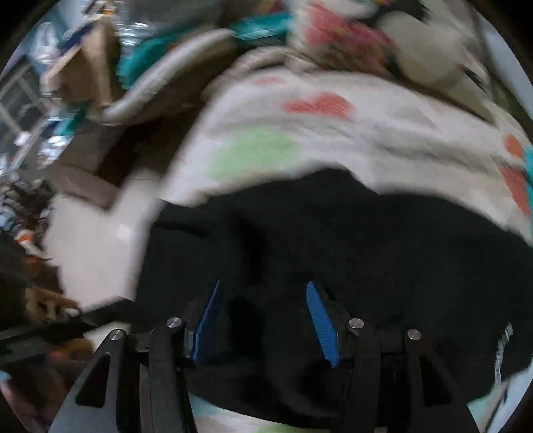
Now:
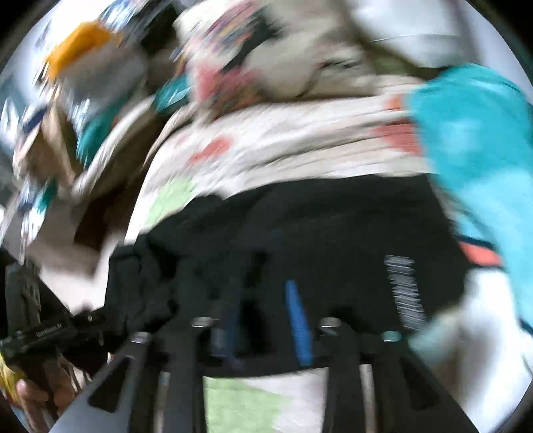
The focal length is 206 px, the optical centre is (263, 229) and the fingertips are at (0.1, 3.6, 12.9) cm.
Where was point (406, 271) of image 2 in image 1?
[506, 340]
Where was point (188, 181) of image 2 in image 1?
[288, 136]
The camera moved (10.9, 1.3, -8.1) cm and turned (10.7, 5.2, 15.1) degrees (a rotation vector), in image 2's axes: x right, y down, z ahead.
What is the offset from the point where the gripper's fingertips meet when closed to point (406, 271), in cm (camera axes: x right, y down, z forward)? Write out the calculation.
In image 1: (506, 340)
Lens distortion: too large to triangulate
Depth ≈ 13.0 cm
Right of the camera ≈ 11.1 cm
Down from the camera ≈ 3.3 cm
From the fingertips = (right, down, depth) - fingertips = (11.1, 3.3, 13.0) - (0.1, 3.6, 12.9) = (11.0, -0.3, 0.1) cm
Would closing now pinch that exact spot? no
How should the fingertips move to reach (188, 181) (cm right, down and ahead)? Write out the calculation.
In image 1: (288, 136)
Lens distortion: too large to triangulate
Depth ≈ 31.3 cm
Right of the camera ≈ -12.3 cm
Down from the camera ≈ -7.8 cm
From the fingertips = (right, down, depth) - fingertips = (-12.3, -7.8, 31.3) - (0.1, 3.6, 12.9) = (-12.4, -11.4, 18.4) cm
Would closing now pinch that exact spot? no
